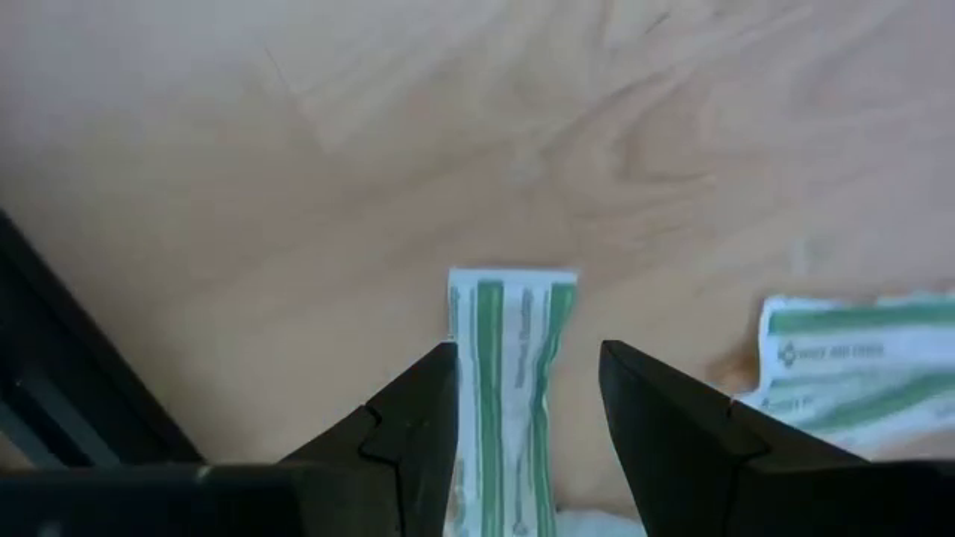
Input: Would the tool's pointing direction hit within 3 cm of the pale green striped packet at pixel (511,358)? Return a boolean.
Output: True
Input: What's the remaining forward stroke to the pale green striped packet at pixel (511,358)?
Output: 2.5 cm
